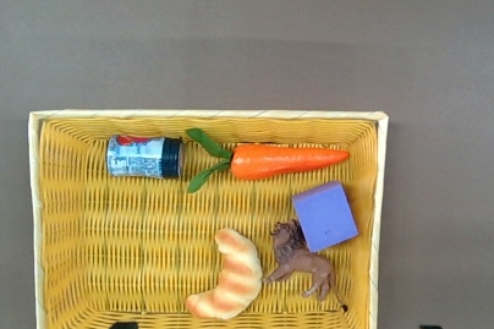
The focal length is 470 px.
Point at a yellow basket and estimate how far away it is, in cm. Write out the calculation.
Location: (56, 234)
Endpoints: (36, 239), (378, 239)
Span in the image = 378 − 36 = 342 px
Physical span ≈ 38.3 cm
Distance = focal length × physical span / span in the image = 470 × 38.3 / 342 = 52.6 cm
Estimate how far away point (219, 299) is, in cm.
56.5
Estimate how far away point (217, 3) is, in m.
0.57
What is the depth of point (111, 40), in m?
0.57
